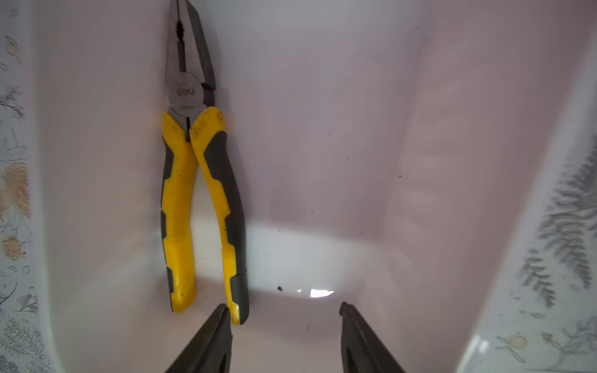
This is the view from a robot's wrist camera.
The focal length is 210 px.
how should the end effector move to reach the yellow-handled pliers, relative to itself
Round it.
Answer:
left 5 centimeters, up 6 centimeters, forward 5 centimeters
